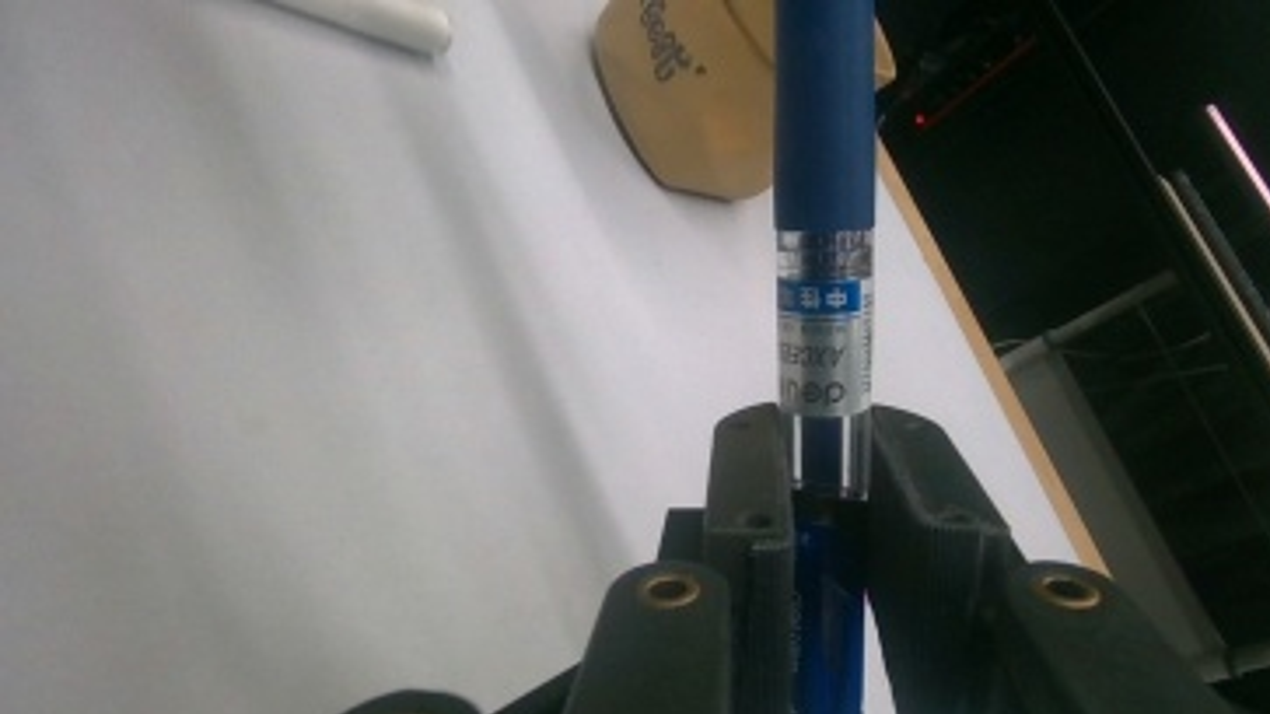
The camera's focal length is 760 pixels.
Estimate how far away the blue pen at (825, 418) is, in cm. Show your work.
Real span ≈ 1.0 cm
Edges: (785, 418), (869, 418)
Apparent span = 869 − 785 = 84 px
Distance = focal length × real span ÷ apparent span = 760 × 1.0 ÷ 84 = 9.0 cm
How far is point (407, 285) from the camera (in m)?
0.171
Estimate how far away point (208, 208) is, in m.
0.146
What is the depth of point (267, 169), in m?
0.159
